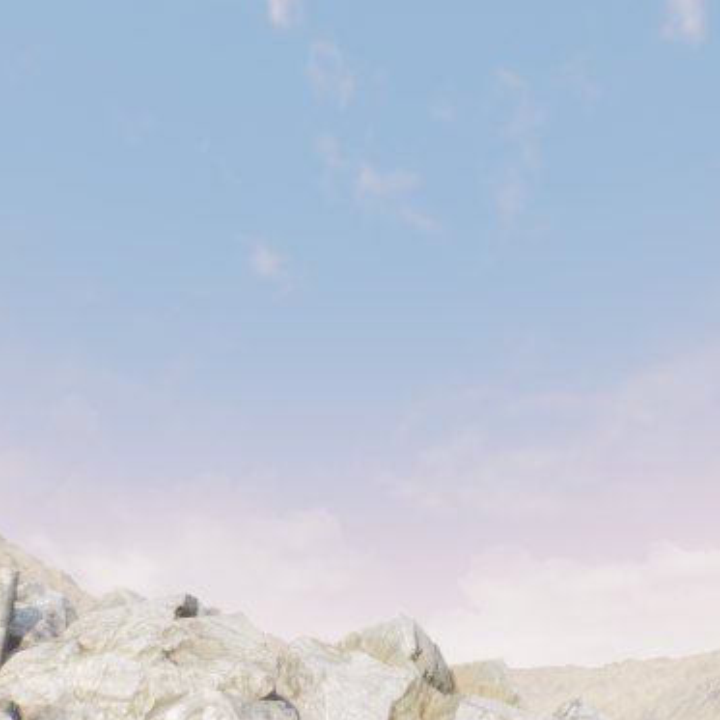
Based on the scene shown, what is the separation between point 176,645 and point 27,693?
6678mm

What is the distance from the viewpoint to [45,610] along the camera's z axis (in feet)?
97.9

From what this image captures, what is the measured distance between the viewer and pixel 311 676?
86.5 ft

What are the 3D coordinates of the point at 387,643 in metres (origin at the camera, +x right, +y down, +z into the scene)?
(1.35, 14.27, 28.71)

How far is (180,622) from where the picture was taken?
3140 centimetres

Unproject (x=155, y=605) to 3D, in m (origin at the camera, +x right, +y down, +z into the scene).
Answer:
(-11.44, 14.02, 32.92)

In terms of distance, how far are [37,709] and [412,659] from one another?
16638 millimetres

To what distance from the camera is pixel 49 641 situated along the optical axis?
27.8 m

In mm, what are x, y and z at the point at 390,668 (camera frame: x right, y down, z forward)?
(1437, 14509, 26702)

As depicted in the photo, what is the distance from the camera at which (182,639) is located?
2973 cm

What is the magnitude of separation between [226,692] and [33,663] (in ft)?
28.2

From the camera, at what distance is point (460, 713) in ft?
81.0

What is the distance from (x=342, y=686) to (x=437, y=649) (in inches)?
287

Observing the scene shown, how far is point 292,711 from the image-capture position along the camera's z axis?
82.8 ft

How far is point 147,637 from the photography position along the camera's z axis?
28295 millimetres

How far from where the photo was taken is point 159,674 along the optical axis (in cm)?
2662
